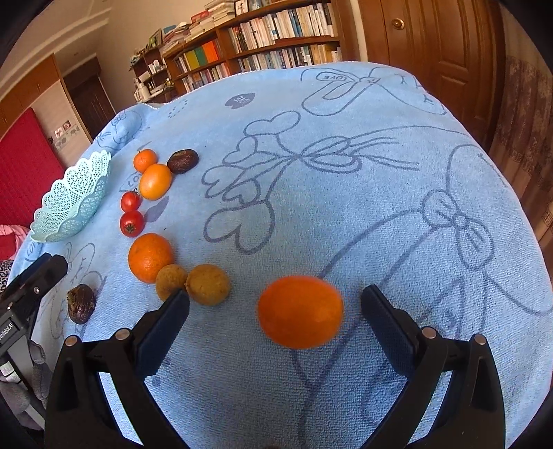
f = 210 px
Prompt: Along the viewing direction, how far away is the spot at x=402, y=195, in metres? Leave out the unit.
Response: 0.143

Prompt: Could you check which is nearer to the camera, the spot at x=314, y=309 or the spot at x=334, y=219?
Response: spot at x=314, y=309

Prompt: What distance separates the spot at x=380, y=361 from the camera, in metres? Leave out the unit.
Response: 0.083

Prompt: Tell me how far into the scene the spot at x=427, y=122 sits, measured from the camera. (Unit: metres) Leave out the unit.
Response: 0.196

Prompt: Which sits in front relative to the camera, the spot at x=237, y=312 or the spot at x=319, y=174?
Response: spot at x=237, y=312

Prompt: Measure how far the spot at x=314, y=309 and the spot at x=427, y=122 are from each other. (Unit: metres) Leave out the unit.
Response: 0.269

